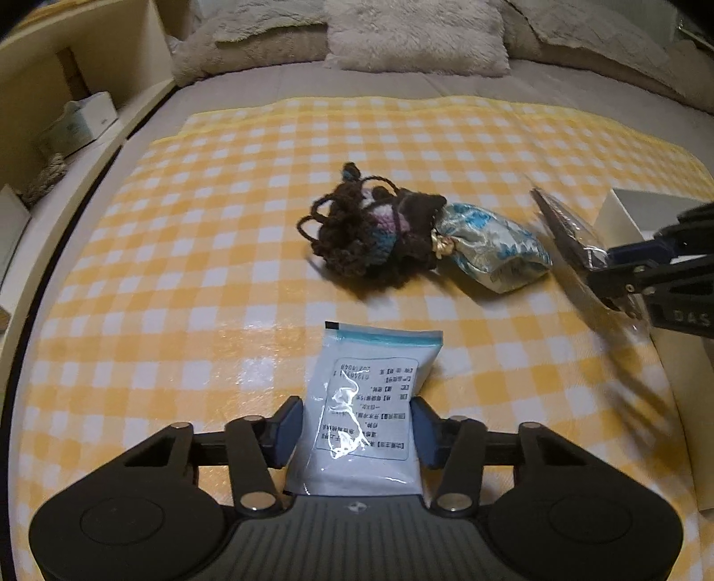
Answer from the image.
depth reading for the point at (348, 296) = 0.213 m
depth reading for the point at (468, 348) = 0.195 m
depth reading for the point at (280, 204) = 0.268 m
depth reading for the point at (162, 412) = 0.168 m
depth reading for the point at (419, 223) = 0.203 m
